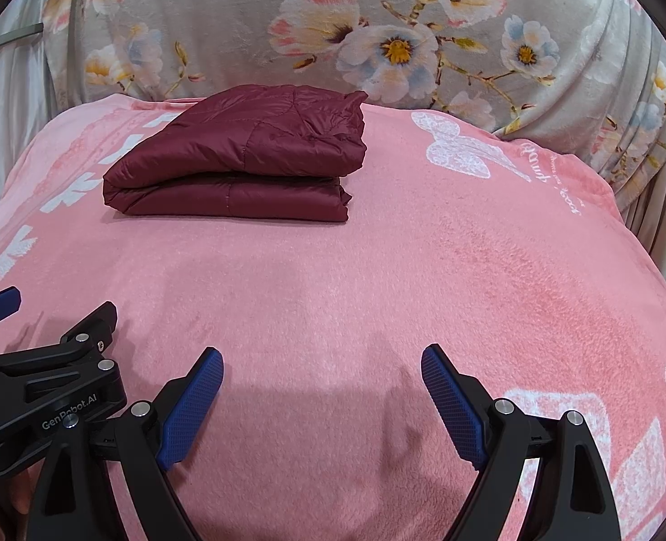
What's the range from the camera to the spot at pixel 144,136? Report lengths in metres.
Around 0.408 metres.
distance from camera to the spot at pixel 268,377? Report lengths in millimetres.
Around 131 millimetres.
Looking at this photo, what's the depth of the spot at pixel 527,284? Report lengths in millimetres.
Around 196 millimetres.
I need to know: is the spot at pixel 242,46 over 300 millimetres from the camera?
Yes.
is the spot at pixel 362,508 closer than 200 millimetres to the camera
Yes.
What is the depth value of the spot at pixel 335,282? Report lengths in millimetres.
Around 183 millimetres.
